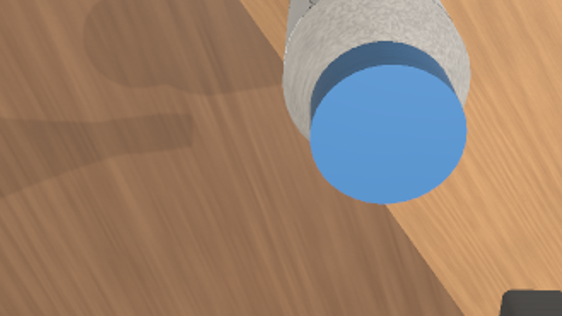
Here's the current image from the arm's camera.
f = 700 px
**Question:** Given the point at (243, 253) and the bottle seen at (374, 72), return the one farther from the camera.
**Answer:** the point at (243, 253)

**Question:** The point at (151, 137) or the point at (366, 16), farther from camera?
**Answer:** the point at (151, 137)

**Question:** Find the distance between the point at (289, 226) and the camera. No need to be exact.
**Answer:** 25 cm

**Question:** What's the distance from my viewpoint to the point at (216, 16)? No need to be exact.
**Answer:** 21 cm

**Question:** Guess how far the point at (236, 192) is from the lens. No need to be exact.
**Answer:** 24 cm

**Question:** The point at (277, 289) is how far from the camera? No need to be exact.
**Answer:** 26 cm

